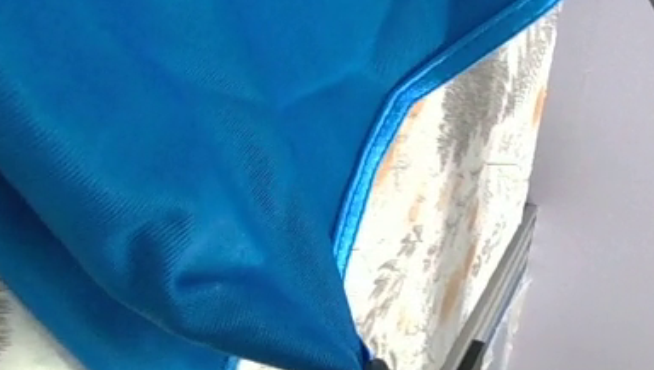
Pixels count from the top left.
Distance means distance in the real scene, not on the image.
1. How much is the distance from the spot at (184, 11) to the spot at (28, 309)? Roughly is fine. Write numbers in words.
six centimetres
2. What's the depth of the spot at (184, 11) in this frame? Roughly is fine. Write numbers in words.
fifteen centimetres
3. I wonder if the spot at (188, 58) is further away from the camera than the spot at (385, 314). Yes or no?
no
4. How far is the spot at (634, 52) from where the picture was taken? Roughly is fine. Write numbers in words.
sixty-six centimetres
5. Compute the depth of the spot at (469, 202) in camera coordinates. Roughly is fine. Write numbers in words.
forty-six centimetres
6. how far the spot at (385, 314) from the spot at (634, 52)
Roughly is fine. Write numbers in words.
forty-four centimetres
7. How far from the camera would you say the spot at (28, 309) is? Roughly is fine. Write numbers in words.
thirteen centimetres
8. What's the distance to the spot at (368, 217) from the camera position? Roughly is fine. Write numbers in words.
twenty-nine centimetres
